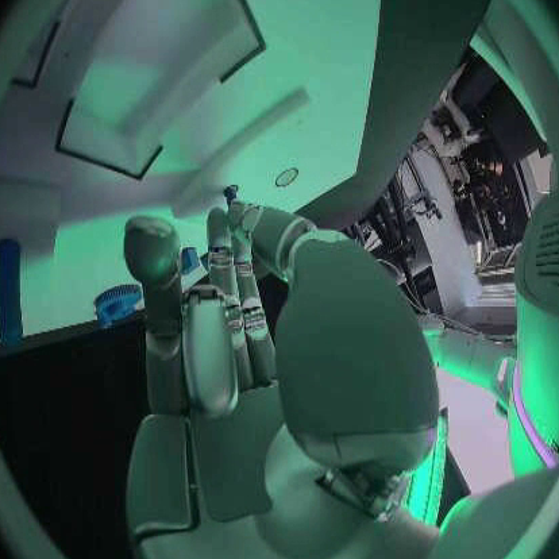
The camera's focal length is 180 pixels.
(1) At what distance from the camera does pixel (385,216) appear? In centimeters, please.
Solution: 51.3 cm
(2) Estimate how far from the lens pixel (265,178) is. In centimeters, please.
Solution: 14.0 cm
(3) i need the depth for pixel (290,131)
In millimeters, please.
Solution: 106 mm
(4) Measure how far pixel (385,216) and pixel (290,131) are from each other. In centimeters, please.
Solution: 53.1 cm
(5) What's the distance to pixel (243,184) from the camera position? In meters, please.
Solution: 0.132 m
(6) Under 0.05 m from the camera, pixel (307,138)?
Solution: No
